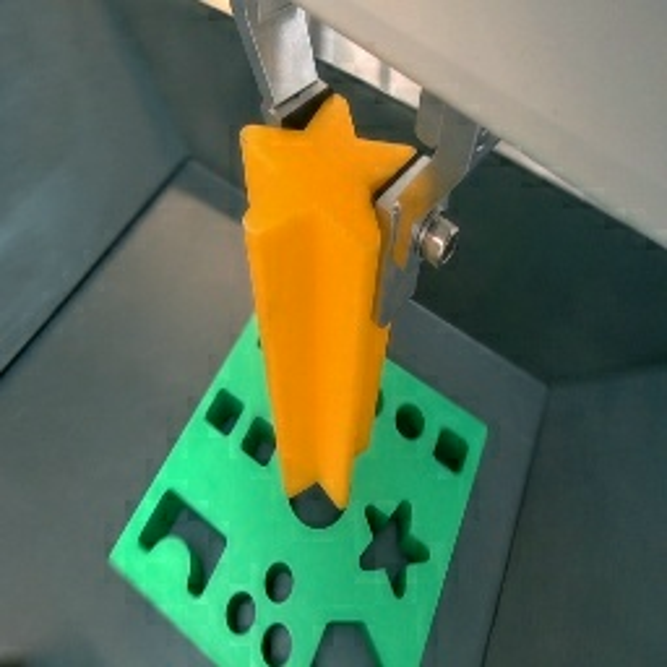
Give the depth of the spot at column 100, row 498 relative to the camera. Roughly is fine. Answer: 37 centimetres
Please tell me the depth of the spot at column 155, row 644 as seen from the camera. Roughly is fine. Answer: 33 centimetres
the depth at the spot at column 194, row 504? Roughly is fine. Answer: 33 centimetres
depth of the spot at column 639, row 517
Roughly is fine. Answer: 31 centimetres
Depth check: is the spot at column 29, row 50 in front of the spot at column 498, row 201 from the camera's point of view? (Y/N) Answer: N
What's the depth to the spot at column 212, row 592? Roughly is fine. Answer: 30 centimetres
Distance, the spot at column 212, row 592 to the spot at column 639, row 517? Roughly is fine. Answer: 33 centimetres
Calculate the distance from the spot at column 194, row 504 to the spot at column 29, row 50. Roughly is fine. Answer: 41 centimetres
